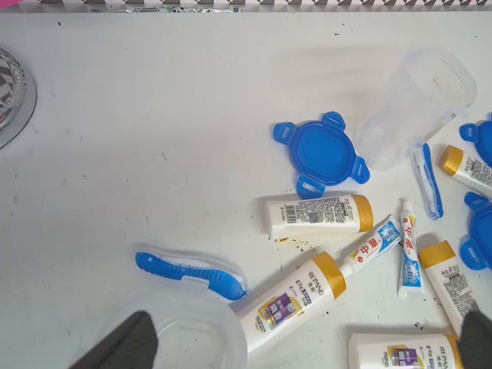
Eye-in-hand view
Prompt: Find the left/right offset of the tube at column 335, row 214 relative to the tips of the gripper.
Response: 46 mm right

Prompt: Looking down the gripper's axis, how far ahead of the tips is the tube at column 335, row 214?
Response: approx. 210 mm

